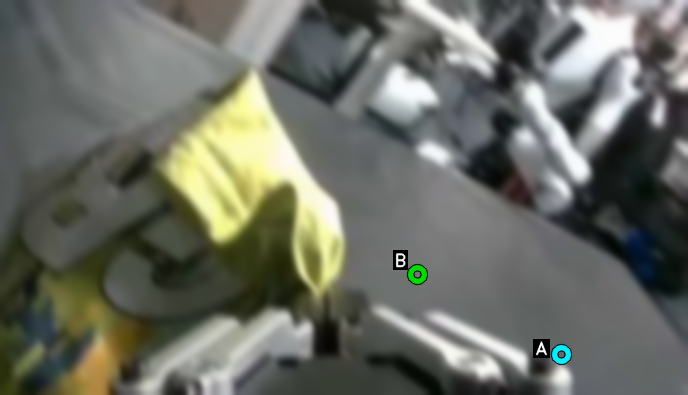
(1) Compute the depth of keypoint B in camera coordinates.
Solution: around 511 millimetres
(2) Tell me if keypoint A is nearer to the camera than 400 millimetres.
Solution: no
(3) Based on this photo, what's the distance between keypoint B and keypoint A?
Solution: around 173 millimetres
